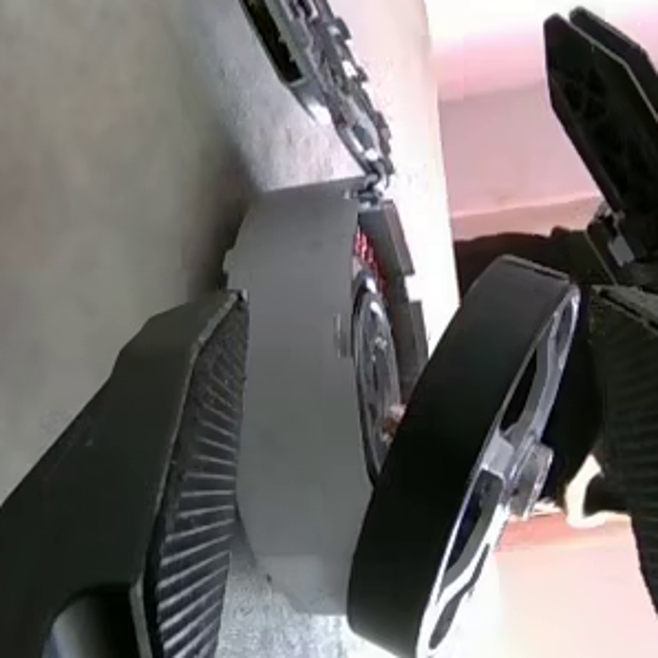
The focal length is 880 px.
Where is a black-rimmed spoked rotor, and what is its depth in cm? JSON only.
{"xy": [473, 469], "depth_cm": 14.7}
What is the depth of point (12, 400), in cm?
10.7
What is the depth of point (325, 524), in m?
0.152
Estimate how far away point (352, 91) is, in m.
0.213
